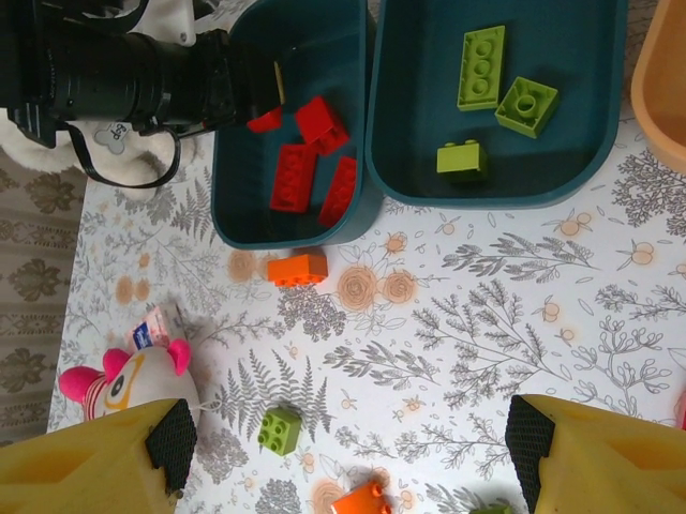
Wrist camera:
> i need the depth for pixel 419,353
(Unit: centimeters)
around 34.6 cm
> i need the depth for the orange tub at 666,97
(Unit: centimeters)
around 27.5 cm
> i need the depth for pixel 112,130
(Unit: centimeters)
around 45.8 cm
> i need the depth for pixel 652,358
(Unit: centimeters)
around 26.7 cm
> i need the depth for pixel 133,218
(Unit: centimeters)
around 57.4 cm
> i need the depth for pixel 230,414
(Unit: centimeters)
around 44.1 cm
